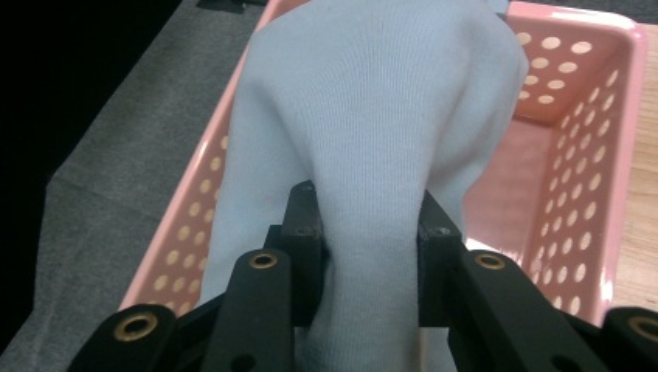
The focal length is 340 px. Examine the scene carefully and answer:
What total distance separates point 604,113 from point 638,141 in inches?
3.40

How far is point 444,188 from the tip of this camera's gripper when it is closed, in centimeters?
3.2

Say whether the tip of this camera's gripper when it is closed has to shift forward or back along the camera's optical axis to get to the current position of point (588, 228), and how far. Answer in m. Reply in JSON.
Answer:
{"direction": "forward", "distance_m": 0.041}

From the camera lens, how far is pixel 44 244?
997 mm

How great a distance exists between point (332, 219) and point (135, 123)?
1173 mm

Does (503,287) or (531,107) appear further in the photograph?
(531,107)

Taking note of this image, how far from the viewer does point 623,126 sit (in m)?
0.152

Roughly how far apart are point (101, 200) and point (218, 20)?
0.684 meters

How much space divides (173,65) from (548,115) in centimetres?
114.5

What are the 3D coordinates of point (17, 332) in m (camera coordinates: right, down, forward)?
(-0.859, 0.407, 0.930)

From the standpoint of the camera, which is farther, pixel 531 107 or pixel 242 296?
pixel 531 107

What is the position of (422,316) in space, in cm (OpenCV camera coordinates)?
(2.2, 3.0, 7.7)

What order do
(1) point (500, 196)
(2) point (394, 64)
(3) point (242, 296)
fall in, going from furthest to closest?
1. (1) point (500, 196)
2. (2) point (394, 64)
3. (3) point (242, 296)

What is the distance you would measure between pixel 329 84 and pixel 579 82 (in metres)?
0.197

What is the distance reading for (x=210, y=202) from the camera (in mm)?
211

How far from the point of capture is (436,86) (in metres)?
0.083

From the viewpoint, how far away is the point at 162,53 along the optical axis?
1127 millimetres

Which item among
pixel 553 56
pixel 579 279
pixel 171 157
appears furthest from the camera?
pixel 171 157

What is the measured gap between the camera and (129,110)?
1.080m

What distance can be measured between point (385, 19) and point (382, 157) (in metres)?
0.036

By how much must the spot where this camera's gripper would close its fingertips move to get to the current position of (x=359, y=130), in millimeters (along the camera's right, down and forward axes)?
(-2, -19, -33)

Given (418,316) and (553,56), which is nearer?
(418,316)

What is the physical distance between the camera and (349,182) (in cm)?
7.7

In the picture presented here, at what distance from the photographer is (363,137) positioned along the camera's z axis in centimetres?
7.9

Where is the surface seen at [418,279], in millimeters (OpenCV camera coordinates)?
(20, 21, 76)

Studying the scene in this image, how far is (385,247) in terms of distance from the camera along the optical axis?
0.243 feet

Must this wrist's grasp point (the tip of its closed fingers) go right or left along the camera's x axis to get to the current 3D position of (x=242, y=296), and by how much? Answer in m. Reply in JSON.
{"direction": "left", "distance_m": 0.024}
